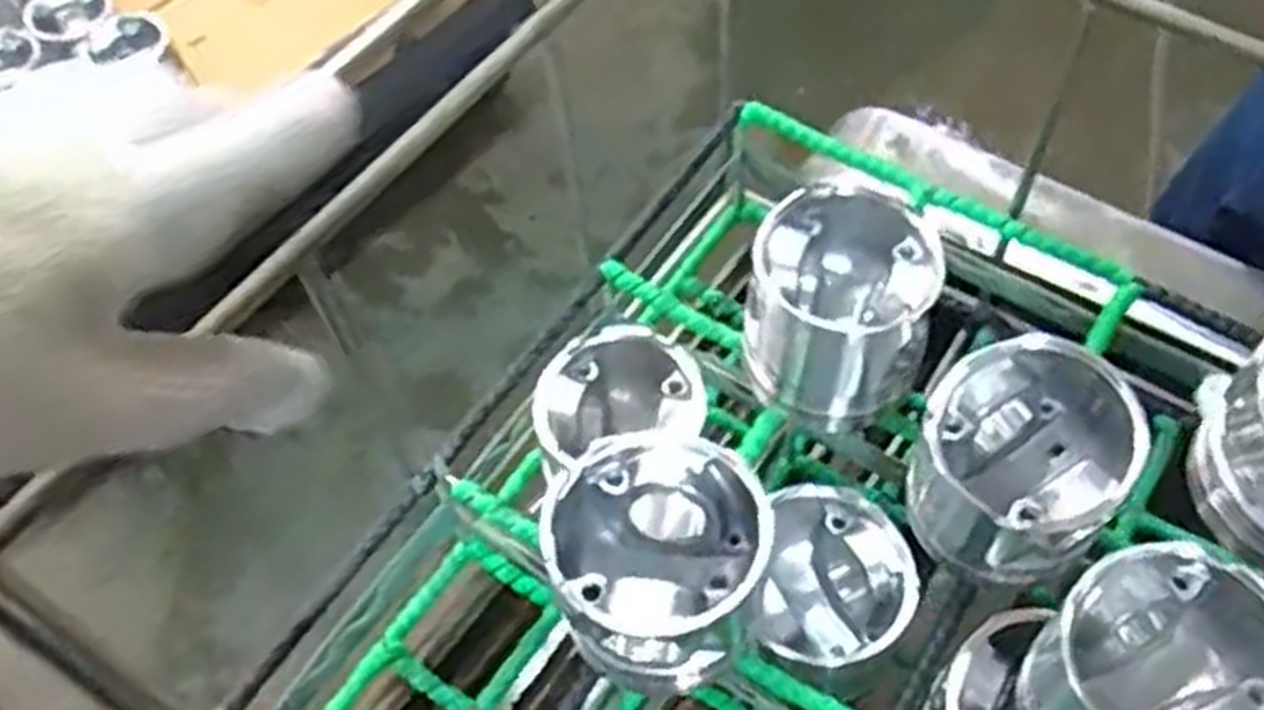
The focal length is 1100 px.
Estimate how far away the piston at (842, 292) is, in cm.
57.4
